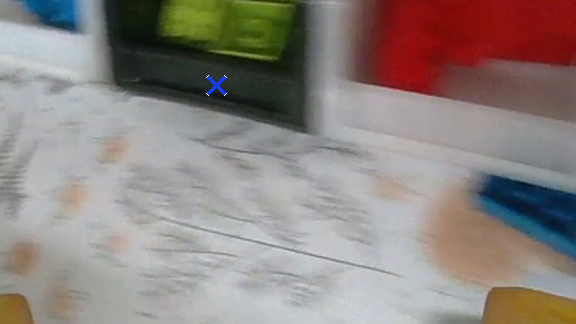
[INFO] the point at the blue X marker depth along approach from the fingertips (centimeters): 20.5
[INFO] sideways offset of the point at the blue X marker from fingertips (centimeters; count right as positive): -1.7
